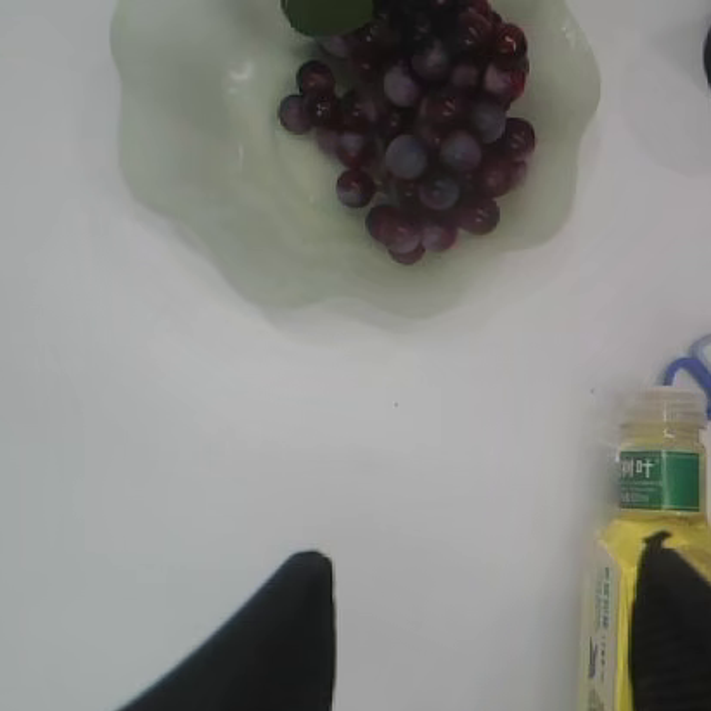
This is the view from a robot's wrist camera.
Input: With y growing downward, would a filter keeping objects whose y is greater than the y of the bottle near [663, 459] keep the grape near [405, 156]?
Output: No.
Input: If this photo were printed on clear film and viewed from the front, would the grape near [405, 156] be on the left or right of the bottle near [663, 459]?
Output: Left.
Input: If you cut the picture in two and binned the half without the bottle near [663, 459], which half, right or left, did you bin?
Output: Left.
